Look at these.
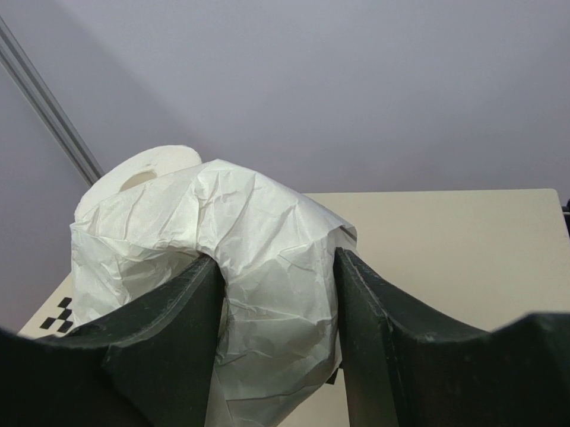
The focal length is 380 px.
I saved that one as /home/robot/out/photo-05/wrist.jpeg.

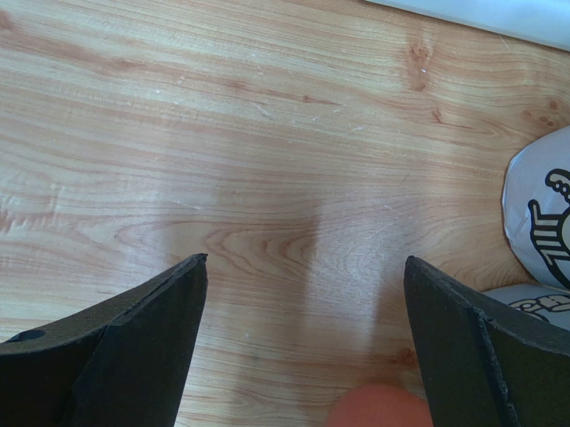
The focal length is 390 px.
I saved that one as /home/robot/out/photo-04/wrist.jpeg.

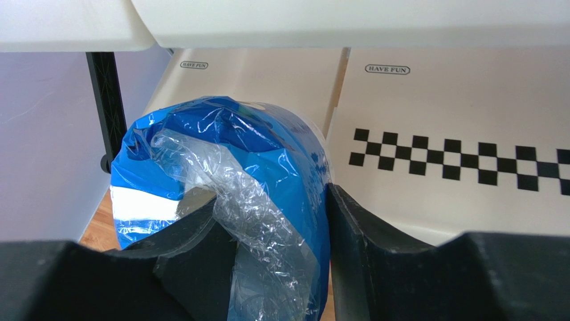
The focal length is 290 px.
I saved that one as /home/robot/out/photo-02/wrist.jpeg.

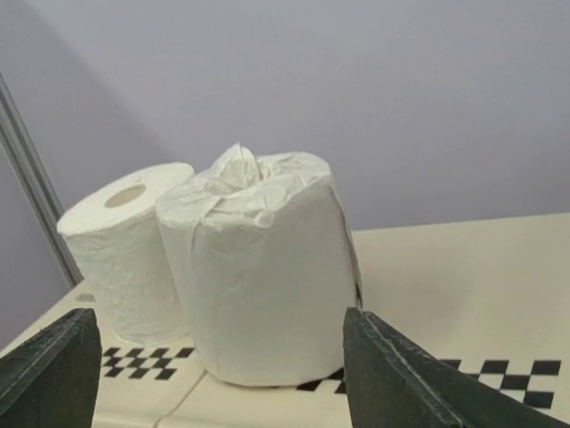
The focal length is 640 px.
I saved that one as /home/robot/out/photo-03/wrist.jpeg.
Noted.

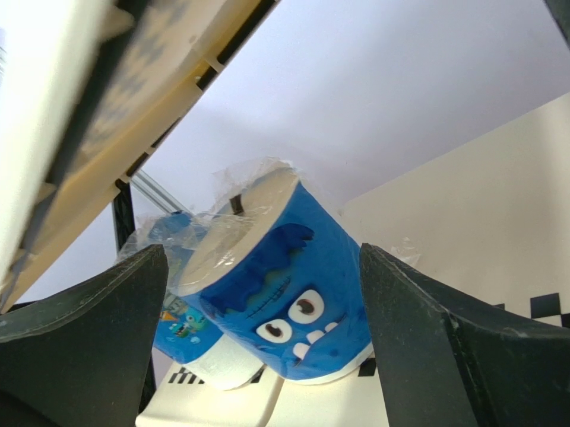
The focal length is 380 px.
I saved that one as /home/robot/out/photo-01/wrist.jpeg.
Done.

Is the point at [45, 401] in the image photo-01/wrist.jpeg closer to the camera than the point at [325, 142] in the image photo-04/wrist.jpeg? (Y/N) Y
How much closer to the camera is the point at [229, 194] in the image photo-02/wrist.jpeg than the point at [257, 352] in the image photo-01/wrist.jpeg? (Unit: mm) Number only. 131
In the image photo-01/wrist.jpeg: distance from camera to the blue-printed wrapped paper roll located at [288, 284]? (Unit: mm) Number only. 212
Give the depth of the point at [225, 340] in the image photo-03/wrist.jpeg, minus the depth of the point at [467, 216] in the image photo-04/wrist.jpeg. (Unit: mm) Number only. 142
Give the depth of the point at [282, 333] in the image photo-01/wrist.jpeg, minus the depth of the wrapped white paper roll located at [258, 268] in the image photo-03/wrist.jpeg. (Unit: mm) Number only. -112
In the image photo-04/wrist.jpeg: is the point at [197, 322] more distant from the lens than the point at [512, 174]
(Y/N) N
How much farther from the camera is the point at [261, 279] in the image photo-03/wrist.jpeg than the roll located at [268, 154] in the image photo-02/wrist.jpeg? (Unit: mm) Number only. 227
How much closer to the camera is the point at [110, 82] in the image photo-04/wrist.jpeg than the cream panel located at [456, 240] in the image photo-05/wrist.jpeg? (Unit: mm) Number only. 112
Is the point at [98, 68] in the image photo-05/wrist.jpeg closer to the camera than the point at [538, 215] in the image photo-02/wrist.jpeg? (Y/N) N
